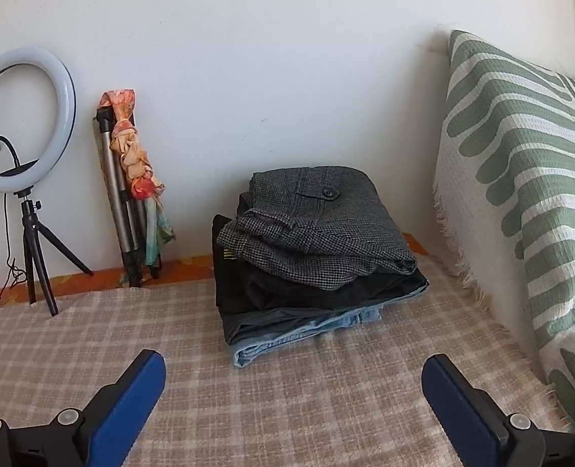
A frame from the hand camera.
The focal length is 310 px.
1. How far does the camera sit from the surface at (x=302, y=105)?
Approximately 19.5 inches.
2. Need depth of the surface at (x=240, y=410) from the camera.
Approximately 11.7 inches.
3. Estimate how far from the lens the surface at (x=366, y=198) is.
Approximately 17.7 inches.
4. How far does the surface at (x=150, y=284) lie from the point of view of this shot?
Approximately 19.8 inches.
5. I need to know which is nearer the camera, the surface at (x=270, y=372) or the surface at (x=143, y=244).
The surface at (x=270, y=372).
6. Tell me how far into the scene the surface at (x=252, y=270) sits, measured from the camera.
Approximately 14.1 inches.
